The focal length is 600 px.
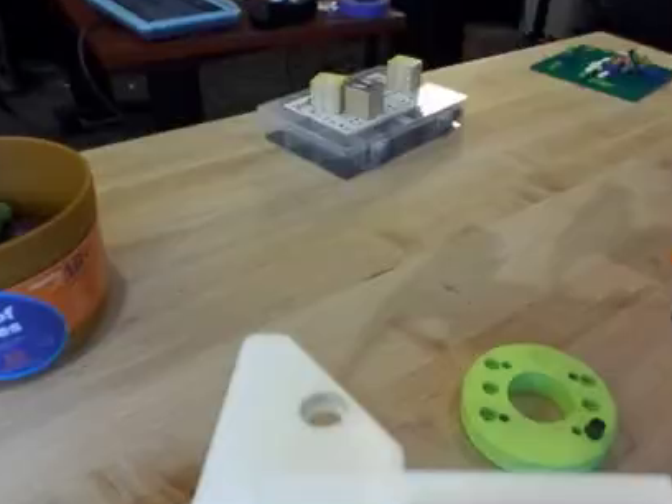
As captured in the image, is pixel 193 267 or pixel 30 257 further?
pixel 193 267

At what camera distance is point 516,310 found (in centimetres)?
41.3

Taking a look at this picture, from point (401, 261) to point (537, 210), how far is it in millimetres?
151

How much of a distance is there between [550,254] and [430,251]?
0.320ft

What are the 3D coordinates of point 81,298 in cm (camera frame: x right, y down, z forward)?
(-14.7, 2.8, 36.8)

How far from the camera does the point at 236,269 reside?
1.486 ft

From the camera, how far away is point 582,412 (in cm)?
31.7

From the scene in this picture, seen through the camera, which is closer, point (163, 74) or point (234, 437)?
point (234, 437)

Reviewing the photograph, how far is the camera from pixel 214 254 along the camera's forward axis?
1.536ft

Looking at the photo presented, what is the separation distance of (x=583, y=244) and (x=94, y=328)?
37.0cm

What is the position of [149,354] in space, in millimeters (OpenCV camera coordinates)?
(-114, 63, 383)

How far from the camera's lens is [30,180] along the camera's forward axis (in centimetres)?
41.2

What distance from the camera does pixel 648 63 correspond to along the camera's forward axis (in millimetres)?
855

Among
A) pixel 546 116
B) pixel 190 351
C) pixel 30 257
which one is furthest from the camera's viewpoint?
pixel 546 116

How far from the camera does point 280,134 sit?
2.101ft

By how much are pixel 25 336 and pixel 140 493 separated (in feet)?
0.355

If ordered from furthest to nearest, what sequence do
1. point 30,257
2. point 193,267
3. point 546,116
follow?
point 546,116 → point 193,267 → point 30,257

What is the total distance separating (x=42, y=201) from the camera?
41.6 centimetres

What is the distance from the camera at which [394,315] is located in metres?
0.410

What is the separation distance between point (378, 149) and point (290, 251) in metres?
0.166

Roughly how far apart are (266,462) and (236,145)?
54.3cm

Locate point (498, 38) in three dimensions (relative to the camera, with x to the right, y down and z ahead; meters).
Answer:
(0.716, -0.940, 2.595)

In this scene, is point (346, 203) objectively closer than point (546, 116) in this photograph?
Yes
